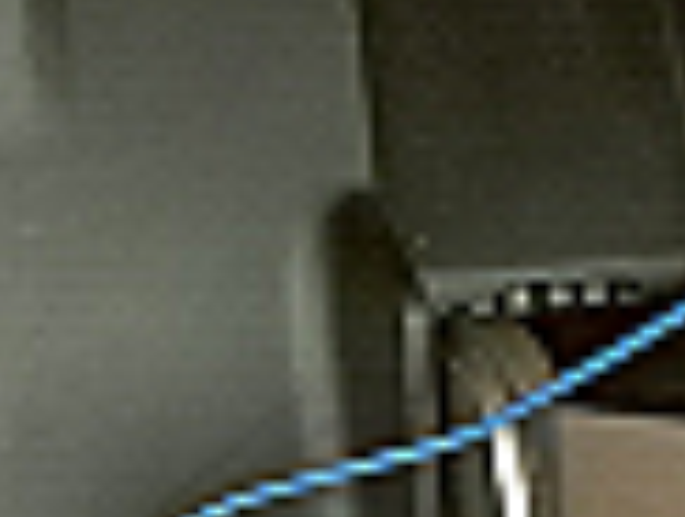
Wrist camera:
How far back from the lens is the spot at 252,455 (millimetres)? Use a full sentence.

The estimated depth of the spot at 252,455 from the camera is 394 mm.

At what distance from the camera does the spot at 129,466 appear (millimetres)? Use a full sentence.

The spot at 129,466 is at a depth of 387 mm.

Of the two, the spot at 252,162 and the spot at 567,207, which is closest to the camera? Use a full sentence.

In the depth comparison of the spot at 252,162 and the spot at 567,207, the closer one is the spot at 252,162.

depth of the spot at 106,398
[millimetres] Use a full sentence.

Along the camera's viewing axis, the spot at 106,398 is 390 mm out.

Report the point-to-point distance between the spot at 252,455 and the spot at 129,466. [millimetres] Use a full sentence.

Between the spot at 252,455 and the spot at 129,466, the distance is 46 mm.

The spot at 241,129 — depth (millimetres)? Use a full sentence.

The spot at 241,129 appears at a camera distance of 419 mm.

